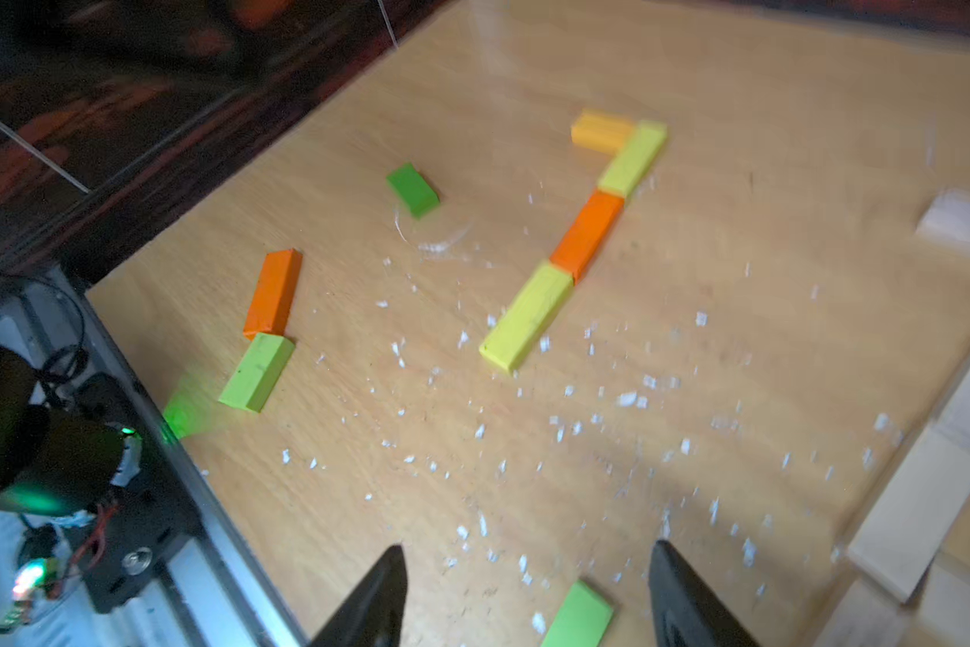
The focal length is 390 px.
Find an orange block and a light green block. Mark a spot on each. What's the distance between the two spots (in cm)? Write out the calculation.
Orange block: at (267, 315), depth ≈ 34.5 cm
Light green block: at (629, 167), depth ≈ 35.4 cm
Gap across the image ≈ 34.9 cm
Depth gap = 35.4 - 34.5 = 0.9 cm
Distance = √(gap across the image² + depth gap²) = √(34.9² + 0.9²) = 34.9 cm
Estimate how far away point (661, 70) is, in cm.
43.0
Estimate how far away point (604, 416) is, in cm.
26.7
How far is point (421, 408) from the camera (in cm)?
29.4
